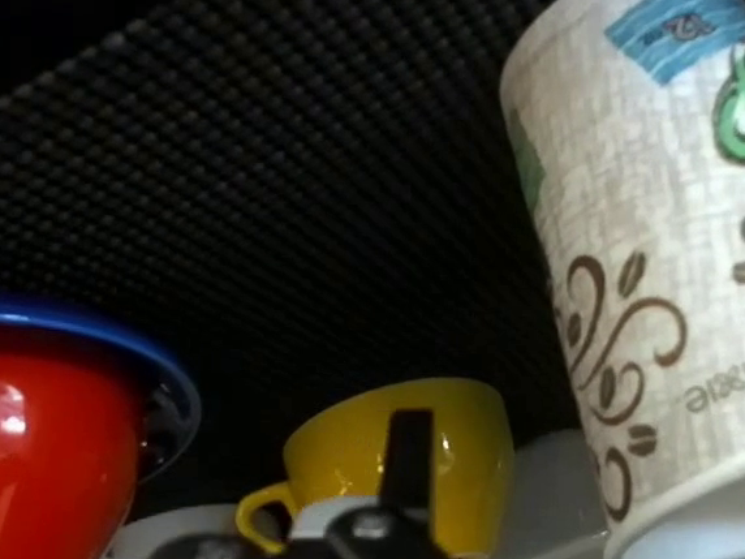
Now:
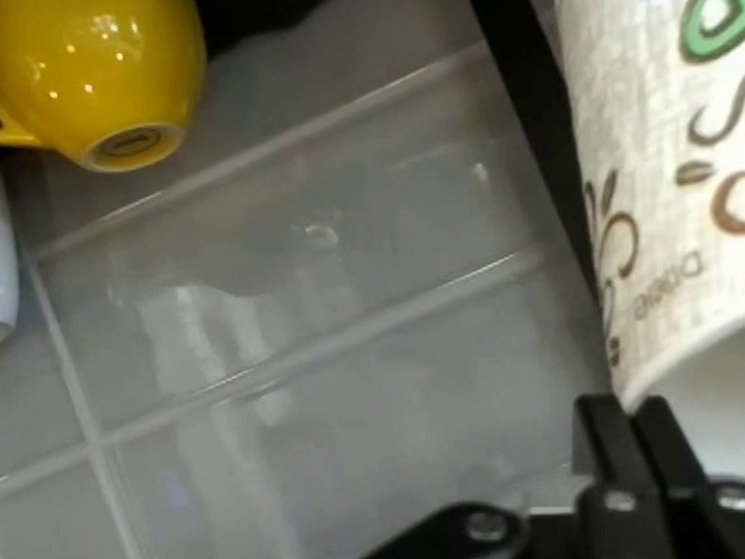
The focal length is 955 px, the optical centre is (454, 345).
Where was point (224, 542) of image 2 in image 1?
out of view
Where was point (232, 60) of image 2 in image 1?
[529, 451]
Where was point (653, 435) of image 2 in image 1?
on the gripper
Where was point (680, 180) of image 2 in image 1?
moved
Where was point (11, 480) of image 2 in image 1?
out of view
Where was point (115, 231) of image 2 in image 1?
out of view
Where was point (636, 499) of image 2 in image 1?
on the gripper
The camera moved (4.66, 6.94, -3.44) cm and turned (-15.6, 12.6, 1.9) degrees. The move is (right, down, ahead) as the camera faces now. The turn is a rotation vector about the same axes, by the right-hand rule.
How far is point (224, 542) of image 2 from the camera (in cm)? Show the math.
Match in image 1: out of view, so can't triangulate
Depth ~ 47.4 cm
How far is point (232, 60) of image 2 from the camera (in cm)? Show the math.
Match in image 1: (529, 451)
Lens distortion: small
With the camera's turn undone = (529, 451) rotated by (15.6, -12.6, -1.9) degrees = (316, 189)
Disparity in y = 189 - 60 = 129 px
Pixels from centre = 189 - 345 = -156 px
Depth = (focal length * move down - pixels from centre * move ahead) / disparity = (955 * 6.94 - (-156) * (-3.44)) / 129 = (6627.7 - 536.64) / 129 = 6091.06 / 129 = 47.2 cm
